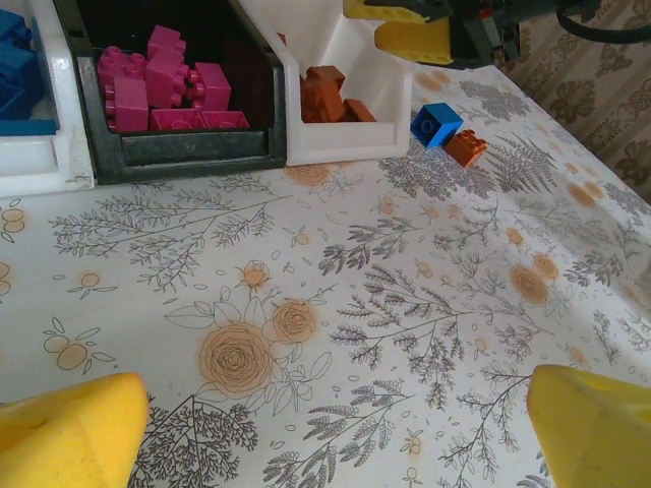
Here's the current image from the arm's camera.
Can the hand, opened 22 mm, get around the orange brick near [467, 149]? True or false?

False

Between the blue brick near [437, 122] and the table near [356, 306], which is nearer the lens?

table

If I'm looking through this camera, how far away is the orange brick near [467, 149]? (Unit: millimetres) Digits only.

414

